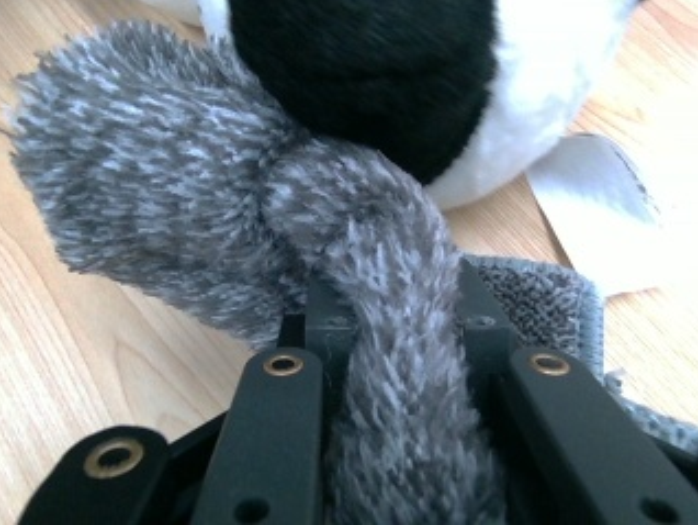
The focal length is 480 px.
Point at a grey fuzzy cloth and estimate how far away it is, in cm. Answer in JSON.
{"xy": [203, 200], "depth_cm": 9.2}
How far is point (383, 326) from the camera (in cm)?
7.8
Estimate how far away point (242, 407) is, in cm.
6.4
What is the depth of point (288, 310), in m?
0.111
